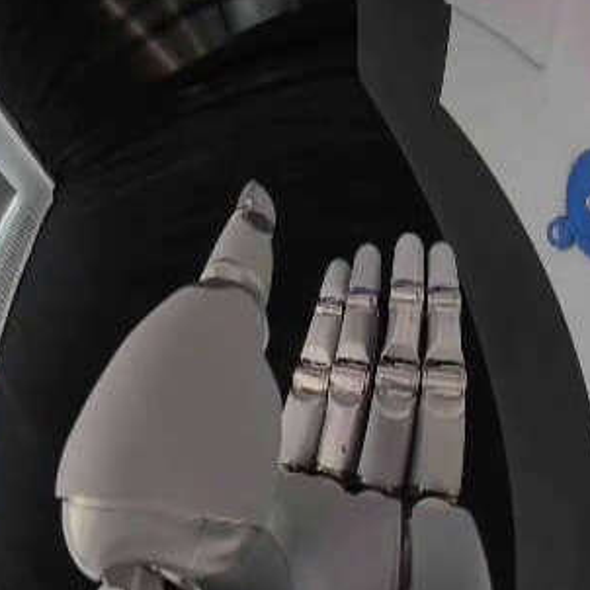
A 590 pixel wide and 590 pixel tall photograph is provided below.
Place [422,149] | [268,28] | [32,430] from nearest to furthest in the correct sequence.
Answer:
[422,149] < [32,430] < [268,28]

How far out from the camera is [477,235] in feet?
1.03

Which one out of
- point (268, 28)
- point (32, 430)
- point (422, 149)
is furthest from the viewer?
point (268, 28)

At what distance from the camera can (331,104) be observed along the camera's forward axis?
41.47 inches

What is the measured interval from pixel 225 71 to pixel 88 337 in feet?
3.80

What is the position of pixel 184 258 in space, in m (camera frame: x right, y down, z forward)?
(-0.365, -0.101, 0.838)

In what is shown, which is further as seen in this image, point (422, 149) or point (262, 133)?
point (262, 133)

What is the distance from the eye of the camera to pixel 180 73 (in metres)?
1.10

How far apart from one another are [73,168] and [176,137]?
0.83 metres

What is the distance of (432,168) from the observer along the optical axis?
16.08 inches

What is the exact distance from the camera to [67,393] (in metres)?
0.69

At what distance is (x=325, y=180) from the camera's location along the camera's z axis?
2.899ft

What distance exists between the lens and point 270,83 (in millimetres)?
1147

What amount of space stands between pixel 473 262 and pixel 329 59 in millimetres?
1143

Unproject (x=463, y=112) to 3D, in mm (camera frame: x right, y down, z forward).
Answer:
(212, -181, 271)

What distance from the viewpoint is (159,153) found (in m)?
1.12

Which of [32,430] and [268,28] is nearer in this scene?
[32,430]

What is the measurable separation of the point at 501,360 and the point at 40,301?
61.92 inches

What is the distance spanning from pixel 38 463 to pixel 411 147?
53.06 inches

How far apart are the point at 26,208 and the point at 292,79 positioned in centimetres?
163.5

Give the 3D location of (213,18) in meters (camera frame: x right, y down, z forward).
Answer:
(-0.325, -1.001, 0.929)

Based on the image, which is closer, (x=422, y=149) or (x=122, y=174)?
(x=422, y=149)

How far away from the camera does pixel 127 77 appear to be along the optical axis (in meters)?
1.03
